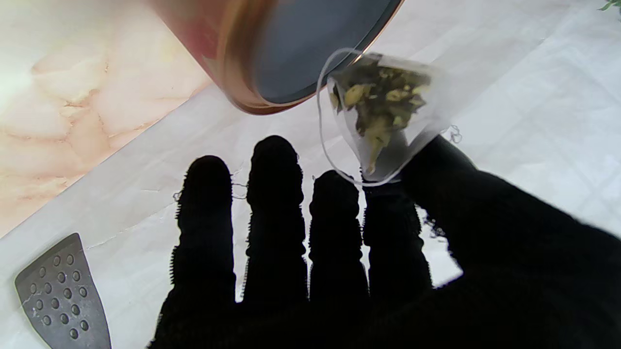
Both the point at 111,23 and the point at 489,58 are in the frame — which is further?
the point at 489,58

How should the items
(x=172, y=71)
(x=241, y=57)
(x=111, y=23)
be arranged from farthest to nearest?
1. (x=172, y=71)
2. (x=111, y=23)
3. (x=241, y=57)

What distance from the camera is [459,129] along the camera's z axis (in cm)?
34.2

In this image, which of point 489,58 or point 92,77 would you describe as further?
point 489,58

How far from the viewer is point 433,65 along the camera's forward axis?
1.228ft

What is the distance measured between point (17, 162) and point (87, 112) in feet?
0.26

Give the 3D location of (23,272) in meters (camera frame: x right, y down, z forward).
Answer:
(-0.357, 0.124, 0.316)

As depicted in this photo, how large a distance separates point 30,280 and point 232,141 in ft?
0.97

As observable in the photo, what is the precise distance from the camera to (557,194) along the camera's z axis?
317mm

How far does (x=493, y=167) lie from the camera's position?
12.77 inches

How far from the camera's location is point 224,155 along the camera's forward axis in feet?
1.07

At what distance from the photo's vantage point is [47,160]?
275mm

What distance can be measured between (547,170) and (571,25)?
25.8 cm

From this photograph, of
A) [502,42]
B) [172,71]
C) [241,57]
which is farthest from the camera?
[502,42]

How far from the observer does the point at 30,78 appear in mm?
203

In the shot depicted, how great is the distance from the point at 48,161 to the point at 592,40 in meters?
0.73

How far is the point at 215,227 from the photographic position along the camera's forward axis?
0.10 meters

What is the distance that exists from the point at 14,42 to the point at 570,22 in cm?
65.4

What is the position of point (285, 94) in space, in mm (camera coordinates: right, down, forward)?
(-13, -34, 118)

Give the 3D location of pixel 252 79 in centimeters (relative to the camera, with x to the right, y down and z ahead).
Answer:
(-2.2, -3.2, 9.2)

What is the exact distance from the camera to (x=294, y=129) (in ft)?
1.09

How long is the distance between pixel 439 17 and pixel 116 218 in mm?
529

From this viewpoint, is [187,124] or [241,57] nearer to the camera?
[241,57]
